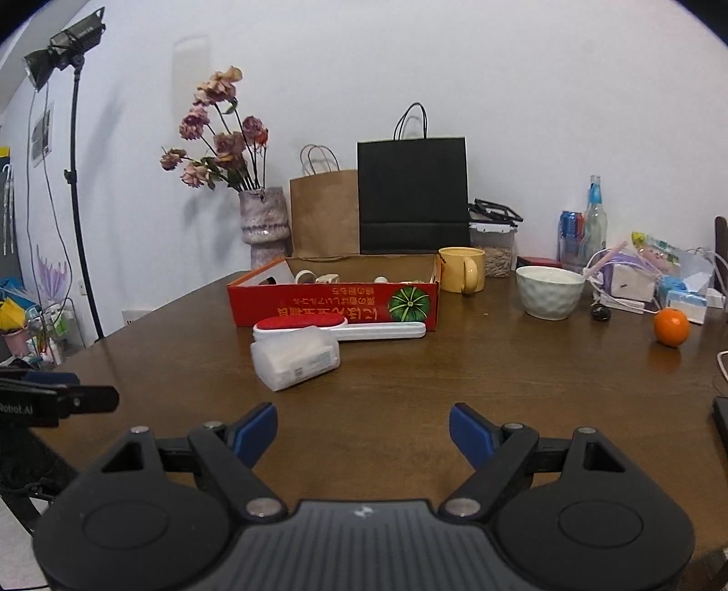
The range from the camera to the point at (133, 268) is 119.6 cm.
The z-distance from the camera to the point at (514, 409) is 29.7 cm.
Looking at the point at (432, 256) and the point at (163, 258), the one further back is the point at (163, 258).
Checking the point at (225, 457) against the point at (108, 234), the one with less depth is the point at (225, 457).
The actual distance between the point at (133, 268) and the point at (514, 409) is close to 149.1 cm.
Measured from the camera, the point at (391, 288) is 46.5 cm away.
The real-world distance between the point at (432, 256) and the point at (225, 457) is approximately 63.2 cm.
